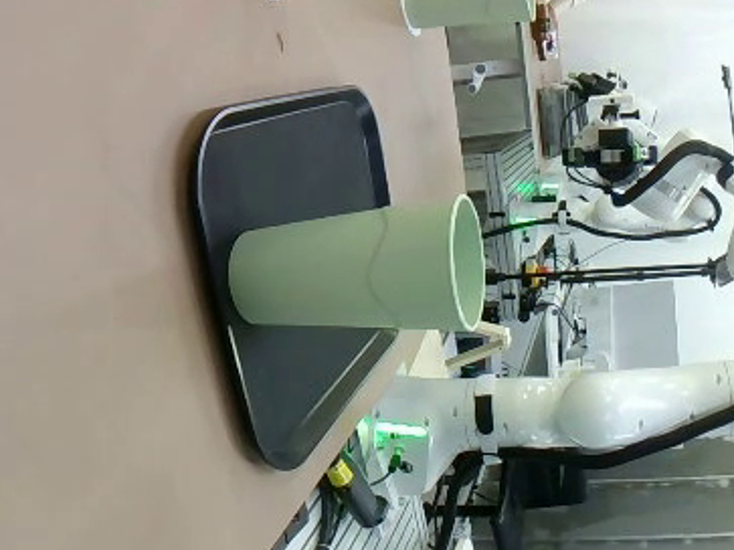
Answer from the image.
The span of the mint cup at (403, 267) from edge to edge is 7.0 centimetres.
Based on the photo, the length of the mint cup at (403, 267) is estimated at 16.9 centimetres.
